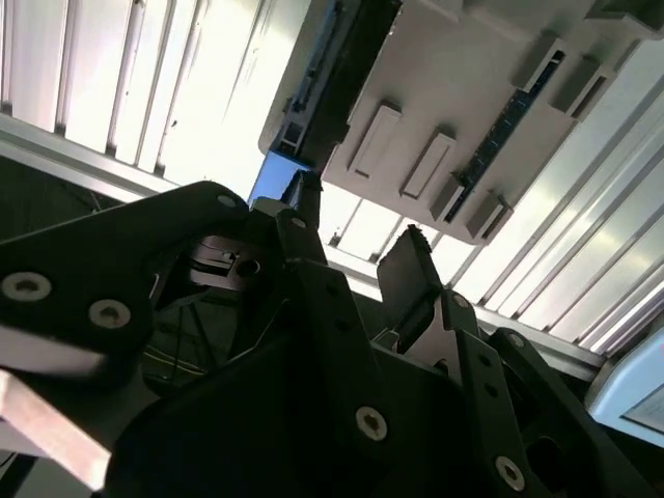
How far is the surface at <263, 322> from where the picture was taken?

From the lens, the surface at <263, 322> is about 10.0 centimeters away.

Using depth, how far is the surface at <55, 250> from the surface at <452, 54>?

Going straight from the surface at <55, 250> to the surface at <452, 54> covers 28.4 centimeters.

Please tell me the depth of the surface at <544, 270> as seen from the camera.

The surface at <544, 270> appears at a camera distance of 38.1 centimeters.

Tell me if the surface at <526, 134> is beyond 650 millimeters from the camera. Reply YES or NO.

NO.

